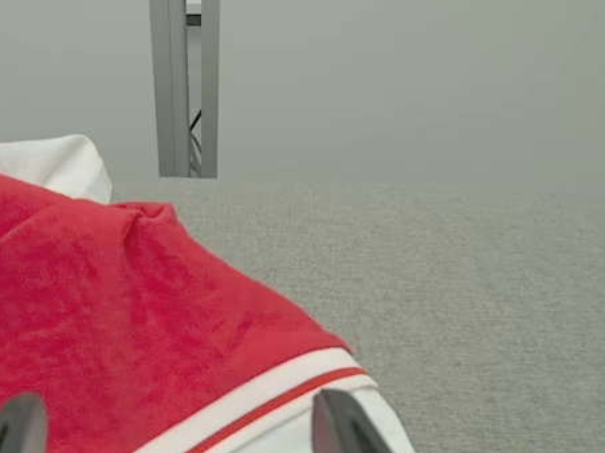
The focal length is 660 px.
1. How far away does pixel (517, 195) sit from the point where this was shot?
Pixel (517, 195) sits about 46.8 cm away.
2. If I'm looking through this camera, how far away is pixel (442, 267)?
It's about 34.3 cm away.
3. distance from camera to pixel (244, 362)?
21.1 cm, roughly.
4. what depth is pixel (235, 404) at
Its depth is about 20.3 cm.
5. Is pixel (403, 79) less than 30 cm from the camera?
No.
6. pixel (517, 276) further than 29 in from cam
No.
